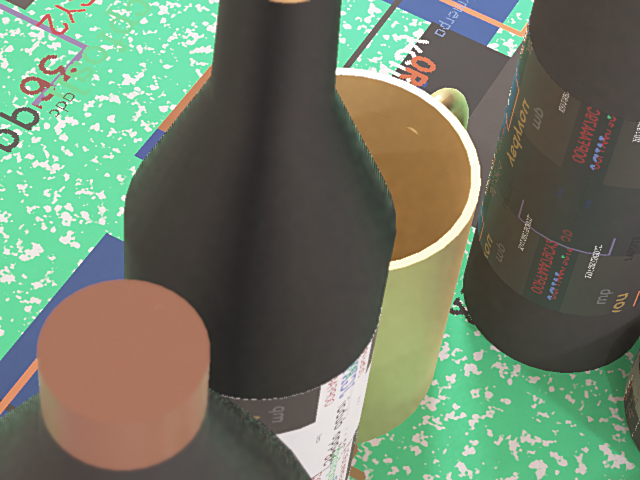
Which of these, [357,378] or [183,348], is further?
[357,378]

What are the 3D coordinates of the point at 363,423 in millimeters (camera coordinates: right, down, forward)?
(16, 68, 642)

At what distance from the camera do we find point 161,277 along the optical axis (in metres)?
0.460

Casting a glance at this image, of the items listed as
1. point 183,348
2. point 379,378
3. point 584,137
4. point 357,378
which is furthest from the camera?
point 379,378

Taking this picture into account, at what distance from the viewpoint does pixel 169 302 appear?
0.308 metres

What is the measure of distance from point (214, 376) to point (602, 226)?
7.32 inches

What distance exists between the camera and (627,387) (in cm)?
66.8

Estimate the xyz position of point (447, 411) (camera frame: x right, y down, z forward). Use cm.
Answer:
(4.9, 6.6, 66.6)

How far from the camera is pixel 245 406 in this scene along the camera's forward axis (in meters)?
0.489

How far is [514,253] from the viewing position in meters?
0.640

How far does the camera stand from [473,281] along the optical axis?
682 mm

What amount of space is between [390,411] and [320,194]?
0.713ft

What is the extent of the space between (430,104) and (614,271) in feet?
0.301

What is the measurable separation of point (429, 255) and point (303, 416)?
9.3 centimetres

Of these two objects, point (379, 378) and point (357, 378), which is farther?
point (379, 378)

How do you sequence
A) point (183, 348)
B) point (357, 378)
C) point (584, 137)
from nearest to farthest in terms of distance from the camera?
point (183, 348) → point (357, 378) → point (584, 137)

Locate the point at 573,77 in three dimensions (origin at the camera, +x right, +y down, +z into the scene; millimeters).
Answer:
(82, -53, 561)

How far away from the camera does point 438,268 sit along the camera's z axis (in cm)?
58.1

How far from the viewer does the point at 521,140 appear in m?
0.604

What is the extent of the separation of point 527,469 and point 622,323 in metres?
0.067

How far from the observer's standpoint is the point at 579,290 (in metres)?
0.637
